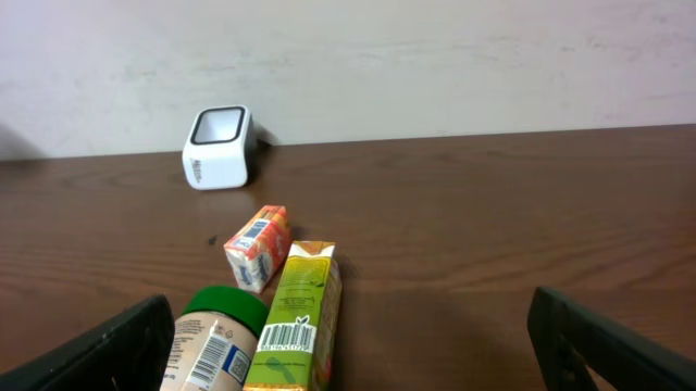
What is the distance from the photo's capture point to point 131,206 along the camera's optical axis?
48.7cm

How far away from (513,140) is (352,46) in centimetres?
29.7

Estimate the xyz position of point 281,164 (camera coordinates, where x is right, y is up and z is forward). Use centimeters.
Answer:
(-10.1, 4.7, 56.4)

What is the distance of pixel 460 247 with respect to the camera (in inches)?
14.16

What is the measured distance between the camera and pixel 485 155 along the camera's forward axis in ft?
1.74

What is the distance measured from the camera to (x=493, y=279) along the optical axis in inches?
12.53

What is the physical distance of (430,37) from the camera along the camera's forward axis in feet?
1.72

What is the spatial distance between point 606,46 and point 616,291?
0.40 m

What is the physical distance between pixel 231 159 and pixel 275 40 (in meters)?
0.20

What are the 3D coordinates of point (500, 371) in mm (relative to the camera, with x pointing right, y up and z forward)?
(109, -125, 245)

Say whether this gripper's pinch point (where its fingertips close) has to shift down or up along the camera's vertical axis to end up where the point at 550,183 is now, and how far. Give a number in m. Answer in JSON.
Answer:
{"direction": "up", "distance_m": 0.049}

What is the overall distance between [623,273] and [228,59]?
1.887ft

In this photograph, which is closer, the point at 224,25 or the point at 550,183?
the point at 550,183

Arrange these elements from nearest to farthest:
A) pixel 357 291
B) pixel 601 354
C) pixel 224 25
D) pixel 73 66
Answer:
pixel 601 354 → pixel 357 291 → pixel 224 25 → pixel 73 66

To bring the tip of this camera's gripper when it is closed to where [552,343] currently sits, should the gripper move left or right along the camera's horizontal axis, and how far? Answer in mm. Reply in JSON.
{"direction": "right", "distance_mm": 50}

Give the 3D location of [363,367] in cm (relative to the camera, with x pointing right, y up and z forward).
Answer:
(1.4, -12.7, 25.7)

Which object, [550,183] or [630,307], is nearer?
[630,307]

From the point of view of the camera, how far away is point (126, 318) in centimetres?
7.9

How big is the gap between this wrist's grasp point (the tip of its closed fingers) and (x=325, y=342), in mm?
159

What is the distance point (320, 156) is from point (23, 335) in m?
0.41

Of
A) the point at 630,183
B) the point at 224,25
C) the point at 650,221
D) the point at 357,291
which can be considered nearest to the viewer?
the point at 357,291

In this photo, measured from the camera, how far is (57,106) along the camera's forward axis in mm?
623

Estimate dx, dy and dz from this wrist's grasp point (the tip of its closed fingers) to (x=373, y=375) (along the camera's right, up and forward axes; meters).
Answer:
(0.021, -0.095, 0.157)

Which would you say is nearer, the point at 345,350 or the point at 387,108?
the point at 345,350

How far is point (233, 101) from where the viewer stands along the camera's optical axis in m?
0.60

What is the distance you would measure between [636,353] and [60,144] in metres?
0.85

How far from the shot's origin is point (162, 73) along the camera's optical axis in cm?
57.9
